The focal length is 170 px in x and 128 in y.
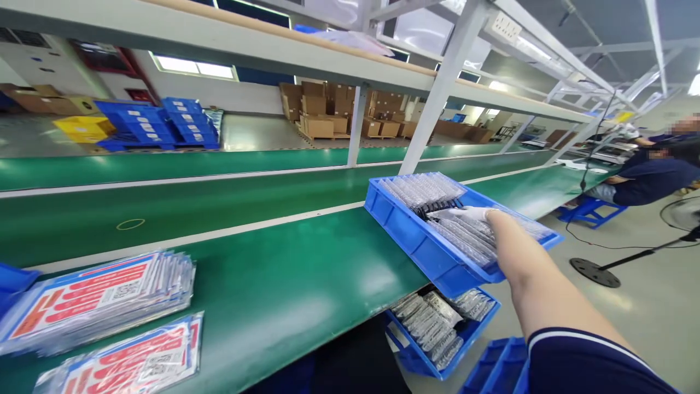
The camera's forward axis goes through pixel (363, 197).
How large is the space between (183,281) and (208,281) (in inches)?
5.70

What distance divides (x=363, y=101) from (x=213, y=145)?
3.039 m

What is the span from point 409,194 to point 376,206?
0.132 meters

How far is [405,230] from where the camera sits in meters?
0.510

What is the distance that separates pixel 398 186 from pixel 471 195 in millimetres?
285

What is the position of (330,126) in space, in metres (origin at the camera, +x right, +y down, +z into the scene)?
(-0.660, -1.867, 3.443)

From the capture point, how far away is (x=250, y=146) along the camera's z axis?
2.698m

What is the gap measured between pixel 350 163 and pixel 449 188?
2.004ft

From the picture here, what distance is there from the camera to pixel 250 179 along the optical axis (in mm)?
834

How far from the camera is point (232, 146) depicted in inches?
116.04

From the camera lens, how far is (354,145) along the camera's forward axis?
3.108ft

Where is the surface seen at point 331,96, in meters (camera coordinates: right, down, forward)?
(-0.841, -3.448, 4.455)

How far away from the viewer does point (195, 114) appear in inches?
87.75

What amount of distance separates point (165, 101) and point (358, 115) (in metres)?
2.885

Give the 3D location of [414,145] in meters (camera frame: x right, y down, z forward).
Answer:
(0.177, -0.247, 0.612)

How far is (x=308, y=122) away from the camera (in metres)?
3.393

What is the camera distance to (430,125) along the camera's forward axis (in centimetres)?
55.1

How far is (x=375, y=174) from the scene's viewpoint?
120.2 cm
